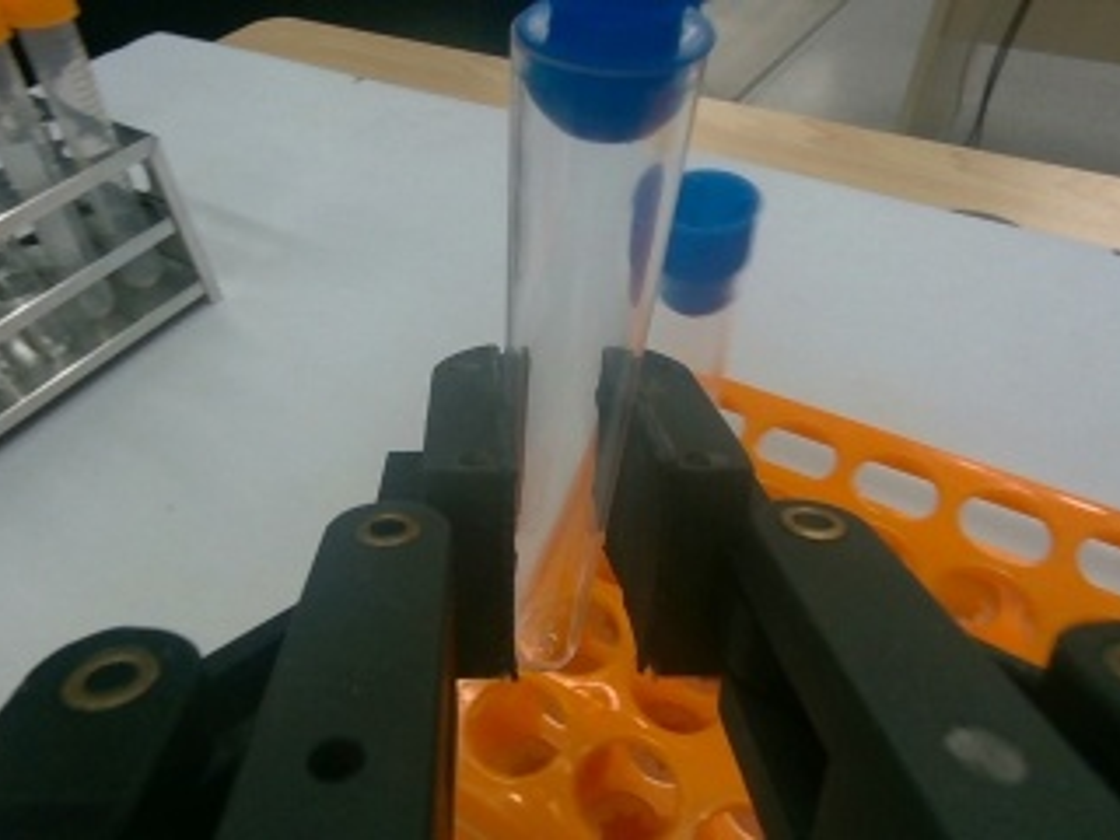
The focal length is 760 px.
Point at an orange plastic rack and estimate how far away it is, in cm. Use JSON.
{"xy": [596, 757], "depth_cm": 13.7}
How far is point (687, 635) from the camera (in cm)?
8.3
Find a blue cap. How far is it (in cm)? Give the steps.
Position in the image: (708, 250)
Edges: (695, 312), (725, 172)
Size in pixels = sqrt((725 - 695)^2 + (312 - 172)^2) = 143 px
True size ≈ 2.2 cm
Depth = focal length * true size / size in pixels = 760 * 2.2 / 143 = 11.7 cm
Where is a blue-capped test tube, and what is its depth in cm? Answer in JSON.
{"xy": [607, 54], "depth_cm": 4.6}
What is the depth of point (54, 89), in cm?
24.7
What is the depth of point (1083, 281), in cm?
28.7
